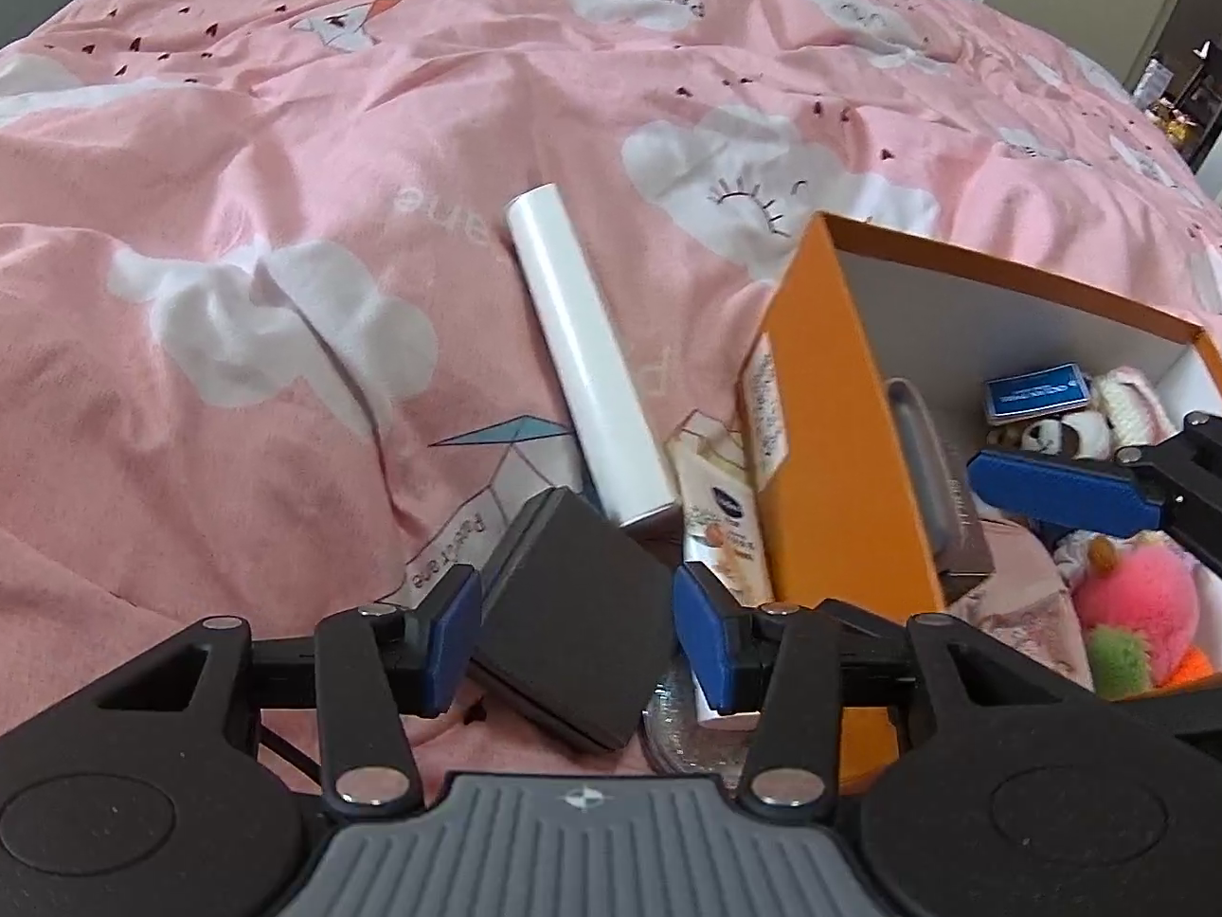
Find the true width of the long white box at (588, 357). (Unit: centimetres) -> Approximately 2.9 cm.
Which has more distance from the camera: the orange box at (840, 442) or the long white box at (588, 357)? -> It's the long white box.
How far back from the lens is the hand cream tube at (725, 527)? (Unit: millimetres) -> I'd say 282 mm.
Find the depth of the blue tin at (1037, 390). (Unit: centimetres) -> I'd estimate 33.0 cm.
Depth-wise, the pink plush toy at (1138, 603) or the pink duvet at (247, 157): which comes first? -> the pink plush toy
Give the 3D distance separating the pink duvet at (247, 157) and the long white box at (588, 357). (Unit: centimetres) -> The distance is about 21.7 cm.
